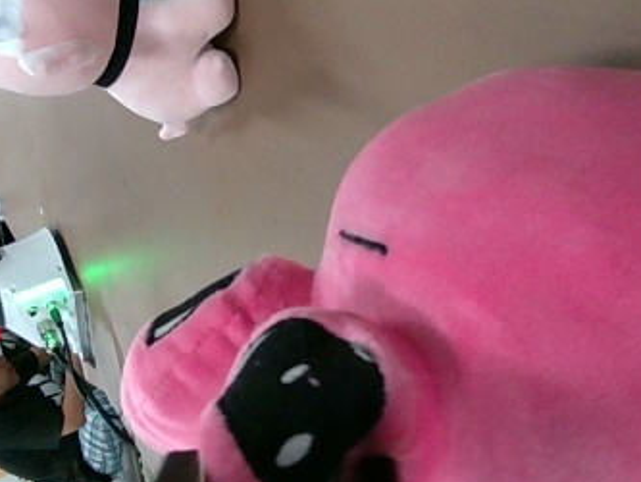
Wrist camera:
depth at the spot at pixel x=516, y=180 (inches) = 6.9
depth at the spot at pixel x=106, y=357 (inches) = 47.1
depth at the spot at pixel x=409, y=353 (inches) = 6.5
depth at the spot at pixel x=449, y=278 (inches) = 6.8
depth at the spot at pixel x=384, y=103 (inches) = 15.5
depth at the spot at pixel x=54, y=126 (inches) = 42.3
